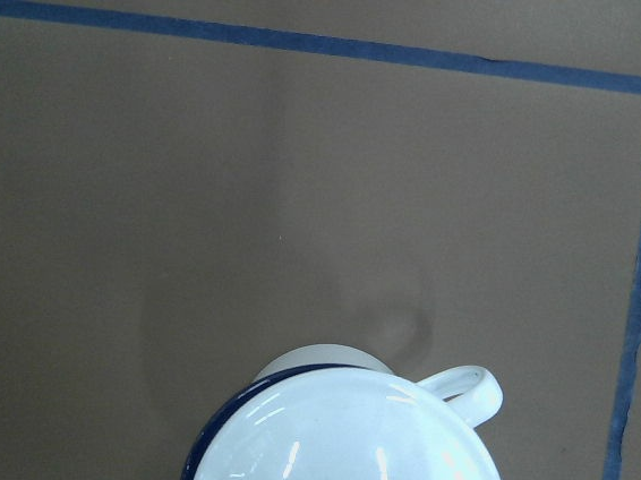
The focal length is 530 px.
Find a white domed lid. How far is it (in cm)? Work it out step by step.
Pixel: (334, 450)
Opposite edges: (203, 455), (488, 455)
Size in pixels = 488 - 203 = 285 px
True size: about 9.1 cm
Depth = focal length * true size / size in pixels = 530 * 9.1 / 285 = 16.9 cm
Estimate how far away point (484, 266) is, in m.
0.288
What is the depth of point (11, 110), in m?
0.291
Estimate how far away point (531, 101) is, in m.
0.286
